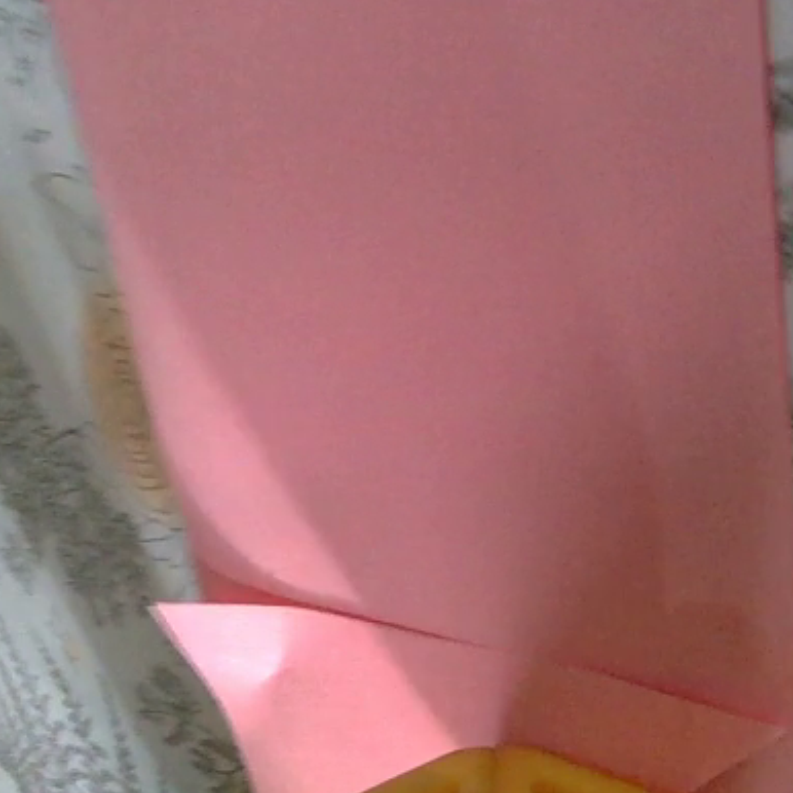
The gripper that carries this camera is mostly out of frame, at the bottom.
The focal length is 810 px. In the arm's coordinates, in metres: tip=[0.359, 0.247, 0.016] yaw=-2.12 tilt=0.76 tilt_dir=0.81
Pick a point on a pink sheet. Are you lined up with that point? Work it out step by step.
Pink sheet: at (444, 241)
Going straight down, the gripper lands at: (513, 774)
Error right in the picture ≈ -0.007 m
Error up in the picture ≈ 0.061 m
Picture right, in the arm's axes = (cos(yaw), sin(yaw)) = (cos(-2.12), sin(-2.12)) = (-0.522, -0.853)
Picture up, in the arm's axes = (-sin(yaw), cos(yaw)) = (0.853, -0.522)
Move = error right · picture right + error up · picture up = -0.007 · (-0.522, -0.853) + 0.061 · (0.853, -0.522) = (0.056, -0.026) m
New position = tip + move = (0.359, 0.247) + (0.056, -0.026) = (0.415, 0.221) m
Distance to move = √(0.056² + (-0.026)²) = 0.062 m
Lined up (within 0.02 m)? 0.062 ≥ 0.02, so no
